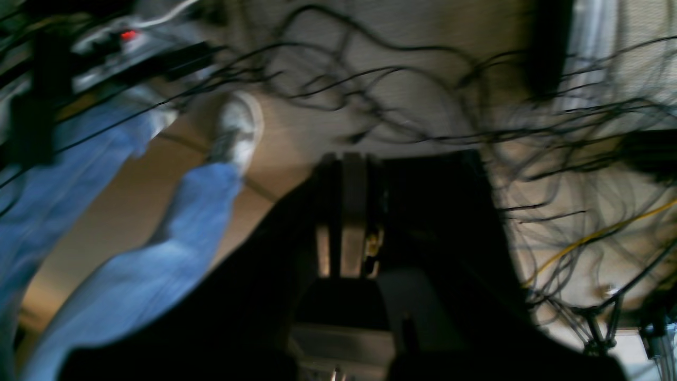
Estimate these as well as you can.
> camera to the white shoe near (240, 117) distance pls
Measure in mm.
From where the picture was taken, the white shoe near (240, 117) is about 747 millimeters away.
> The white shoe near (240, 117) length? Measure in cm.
The physical length of the white shoe near (240, 117) comes to roughly 18.8 centimeters.
